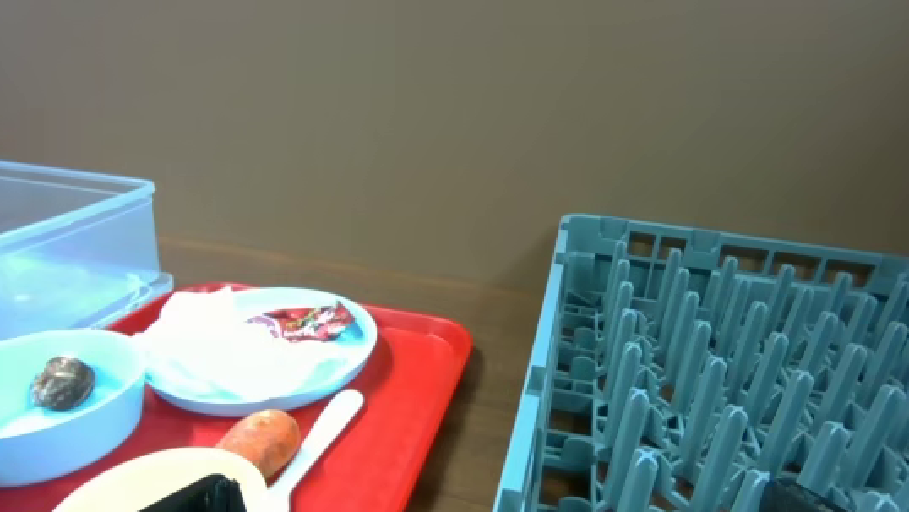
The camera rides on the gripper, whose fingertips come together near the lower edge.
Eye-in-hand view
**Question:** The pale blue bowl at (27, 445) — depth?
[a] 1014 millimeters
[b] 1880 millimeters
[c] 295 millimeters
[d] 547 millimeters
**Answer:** [c]

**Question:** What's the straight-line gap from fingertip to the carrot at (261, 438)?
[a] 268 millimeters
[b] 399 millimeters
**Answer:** [a]

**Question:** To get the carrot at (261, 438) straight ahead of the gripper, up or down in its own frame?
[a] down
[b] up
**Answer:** [a]

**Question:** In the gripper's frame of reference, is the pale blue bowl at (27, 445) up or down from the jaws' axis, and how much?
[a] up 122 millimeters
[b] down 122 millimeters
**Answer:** [b]

